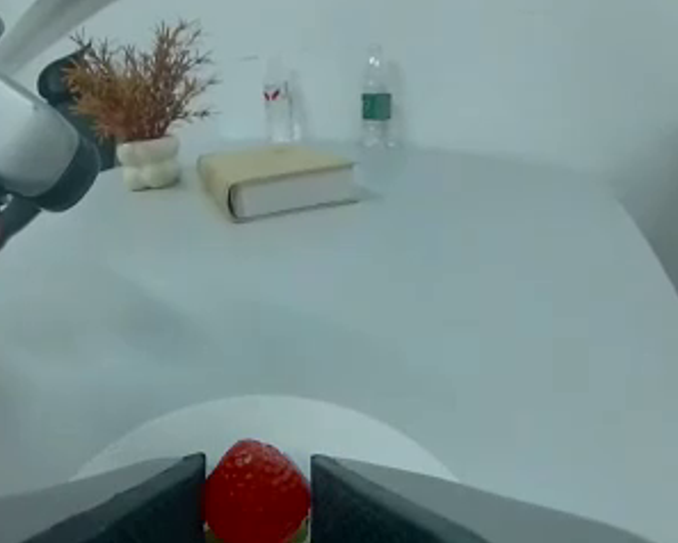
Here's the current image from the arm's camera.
How far off is the red fruit @ x=256, y=503 from whoever took this picture (centimetres)? 9.2 centimetres.
Is it the spot at pixel x=551, y=124 or the white plate @ x=386, y=439 that's closer to the camera? The white plate @ x=386, y=439.
distance camera the spot at pixel x=35, y=274
Answer in centimetres. 25.3 centimetres.
Is the spot at pixel x=366, y=220 further back in the scene than the spot at pixel x=350, y=473? Yes or no? Yes.
